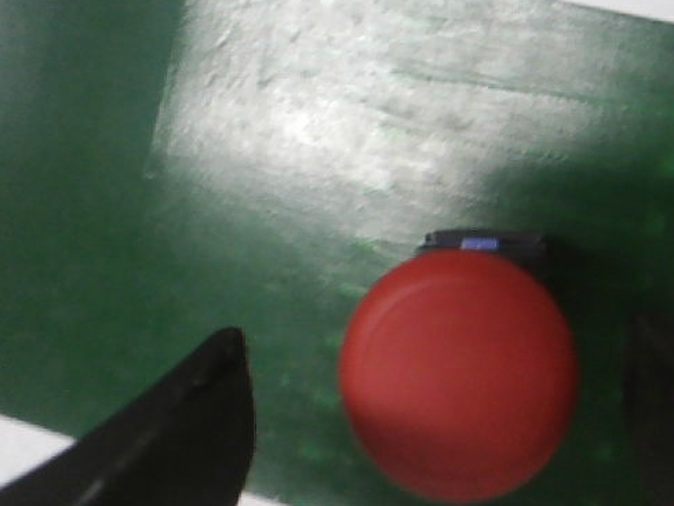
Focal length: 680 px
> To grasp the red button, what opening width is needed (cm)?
3.7 cm.
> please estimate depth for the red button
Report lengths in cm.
10.3 cm.
